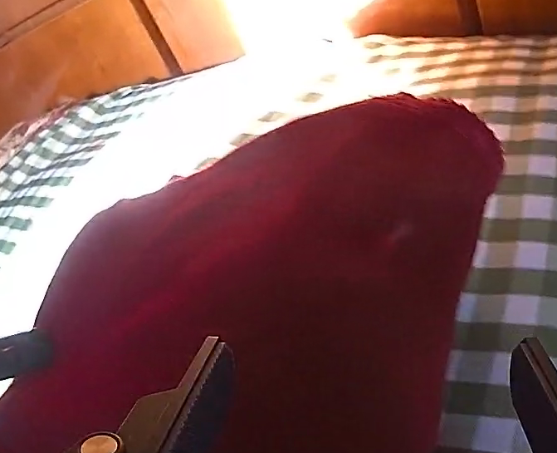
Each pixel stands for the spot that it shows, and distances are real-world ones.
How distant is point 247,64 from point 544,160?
323mm

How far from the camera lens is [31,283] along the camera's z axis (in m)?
0.40

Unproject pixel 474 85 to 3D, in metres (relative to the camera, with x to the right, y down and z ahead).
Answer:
(0.126, -0.094, 0.310)

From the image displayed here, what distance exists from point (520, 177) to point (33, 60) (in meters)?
0.76

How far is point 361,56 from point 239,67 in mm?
134

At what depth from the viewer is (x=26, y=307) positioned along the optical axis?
0.38 metres

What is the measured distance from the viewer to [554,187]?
0.23 m

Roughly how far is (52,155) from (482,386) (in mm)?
556

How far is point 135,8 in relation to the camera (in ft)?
1.89

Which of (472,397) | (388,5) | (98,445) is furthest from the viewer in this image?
(388,5)

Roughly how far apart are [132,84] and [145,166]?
302 mm

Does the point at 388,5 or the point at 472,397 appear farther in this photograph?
the point at 388,5

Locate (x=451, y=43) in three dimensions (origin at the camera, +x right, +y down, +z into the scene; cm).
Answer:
(13.7, -15.0, 38.1)

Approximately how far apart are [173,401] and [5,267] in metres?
0.43

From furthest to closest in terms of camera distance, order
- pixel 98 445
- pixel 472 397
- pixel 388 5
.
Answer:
pixel 388 5, pixel 472 397, pixel 98 445

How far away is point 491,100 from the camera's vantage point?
11.49 inches

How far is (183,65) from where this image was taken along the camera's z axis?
61.6 cm

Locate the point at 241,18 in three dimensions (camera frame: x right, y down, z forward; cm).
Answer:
(-4.7, -22.6, 53.0)

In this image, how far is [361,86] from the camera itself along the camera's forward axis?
0.37 meters

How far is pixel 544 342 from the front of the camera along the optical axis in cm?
18.0

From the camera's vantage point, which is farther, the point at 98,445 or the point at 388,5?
the point at 388,5

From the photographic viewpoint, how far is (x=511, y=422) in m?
0.16
